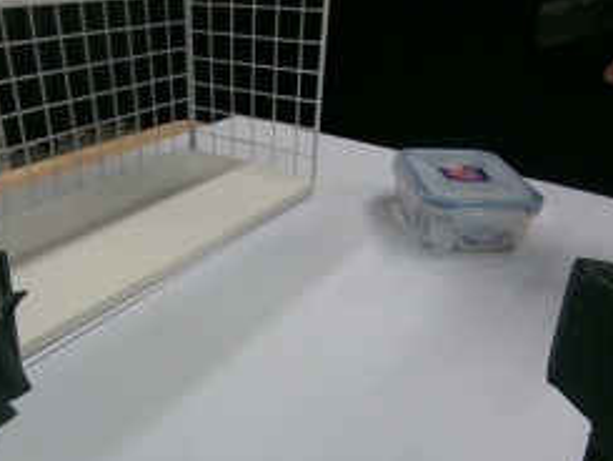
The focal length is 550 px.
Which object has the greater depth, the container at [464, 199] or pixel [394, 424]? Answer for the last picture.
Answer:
The container at [464, 199] is farther.
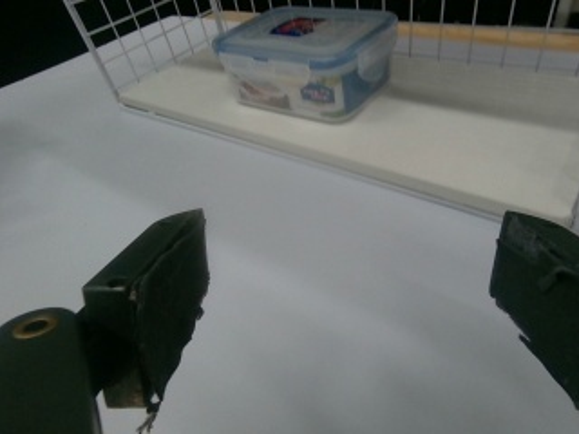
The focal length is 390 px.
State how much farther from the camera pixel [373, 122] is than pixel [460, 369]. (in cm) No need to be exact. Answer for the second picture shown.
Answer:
About 12 cm further away.
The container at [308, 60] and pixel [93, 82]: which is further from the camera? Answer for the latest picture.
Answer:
Pixel [93, 82] is the farther one.
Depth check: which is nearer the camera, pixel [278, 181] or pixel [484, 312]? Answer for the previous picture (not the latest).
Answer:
Pixel [484, 312] is closer to the camera.
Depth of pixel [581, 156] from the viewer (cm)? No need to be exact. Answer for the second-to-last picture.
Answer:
That's 79 cm.
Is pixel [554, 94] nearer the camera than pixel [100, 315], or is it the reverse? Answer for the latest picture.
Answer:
Going with pixel [100, 315].
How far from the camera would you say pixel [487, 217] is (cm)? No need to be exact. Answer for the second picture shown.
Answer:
I'd say 21 cm.
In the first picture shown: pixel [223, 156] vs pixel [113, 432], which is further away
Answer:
I'd go with pixel [223, 156].
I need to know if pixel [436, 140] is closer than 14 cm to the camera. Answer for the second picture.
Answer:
No.
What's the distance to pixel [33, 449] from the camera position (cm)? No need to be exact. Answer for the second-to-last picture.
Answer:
About 24 cm from the camera.
